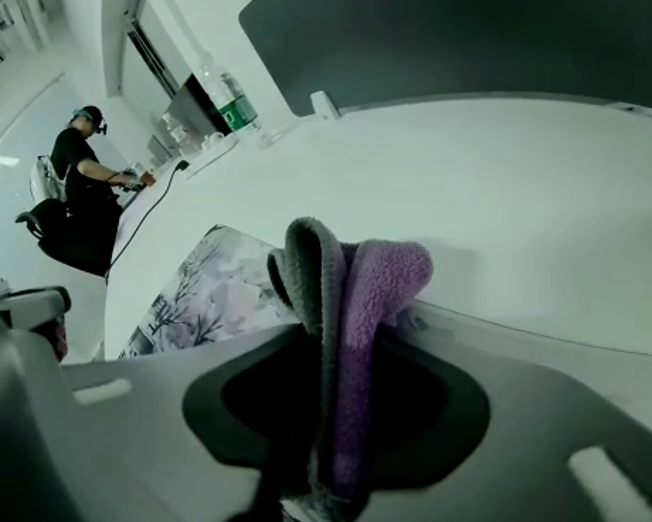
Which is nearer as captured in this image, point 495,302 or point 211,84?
point 495,302

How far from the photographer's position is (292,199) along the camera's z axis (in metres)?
0.24

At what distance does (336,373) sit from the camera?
0.09 metres

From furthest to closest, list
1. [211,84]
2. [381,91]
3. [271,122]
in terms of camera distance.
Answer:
[271,122] → [211,84] → [381,91]

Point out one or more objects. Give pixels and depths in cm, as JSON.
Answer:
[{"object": "folded grey-and-purple cloth", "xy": [355, 290], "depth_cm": 9.5}]

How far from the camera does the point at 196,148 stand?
0.74 metres

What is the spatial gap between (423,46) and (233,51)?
0.56 meters

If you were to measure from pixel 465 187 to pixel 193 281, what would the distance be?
30.2 cm

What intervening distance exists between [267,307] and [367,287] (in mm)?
105

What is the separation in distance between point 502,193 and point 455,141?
89 mm

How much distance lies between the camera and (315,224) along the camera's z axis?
0.10 meters

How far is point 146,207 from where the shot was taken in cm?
73.5

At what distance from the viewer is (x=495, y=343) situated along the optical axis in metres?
0.09

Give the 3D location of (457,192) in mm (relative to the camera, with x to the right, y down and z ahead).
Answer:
(104, -51, 145)

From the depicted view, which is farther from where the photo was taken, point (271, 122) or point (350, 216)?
point (271, 122)

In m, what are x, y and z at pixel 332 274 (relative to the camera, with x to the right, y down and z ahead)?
(0.003, 0.006, 0.096)

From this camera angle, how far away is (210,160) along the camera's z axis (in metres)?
0.59

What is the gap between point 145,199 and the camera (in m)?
0.92
